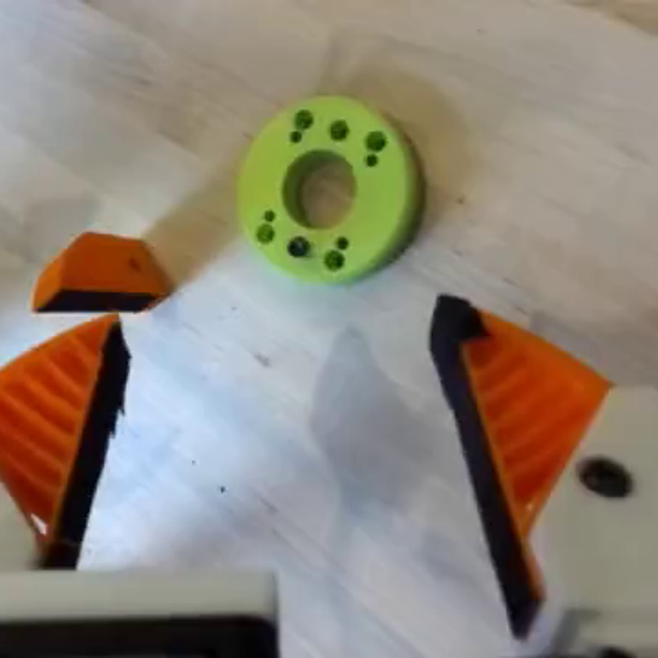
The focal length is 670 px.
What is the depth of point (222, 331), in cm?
36.7
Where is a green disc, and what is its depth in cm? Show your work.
Pixel: (328, 127)
Endpoints: (329, 97), (329, 282)
Size in pixels = 282 - 97 = 185 px
Actual size ≈ 9.0 cm
Depth = focal length * actual size / size in pixels = 670 * 9.0 / 185 = 32.6 cm
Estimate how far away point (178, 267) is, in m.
0.381
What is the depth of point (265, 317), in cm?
35.6
